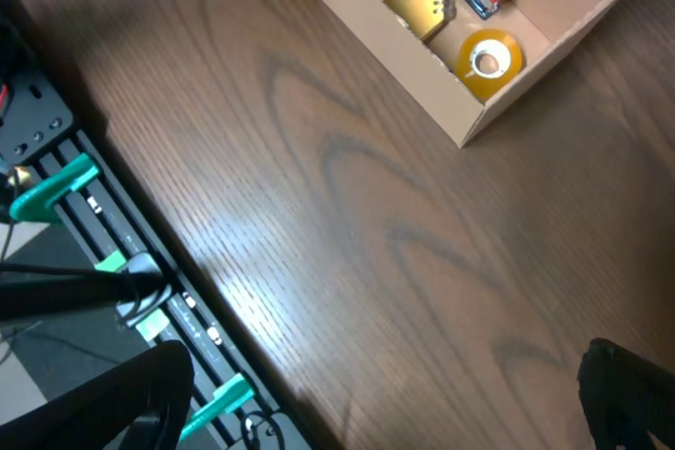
| gap fingertips the box located at (549, 24) | 38cm |
| the tape roll located at (490, 51) vertical displacement from gripper boresight, wrist camera | 6cm up |
| gripper advance to level with the tape roll located at (490, 51) | 32cm |
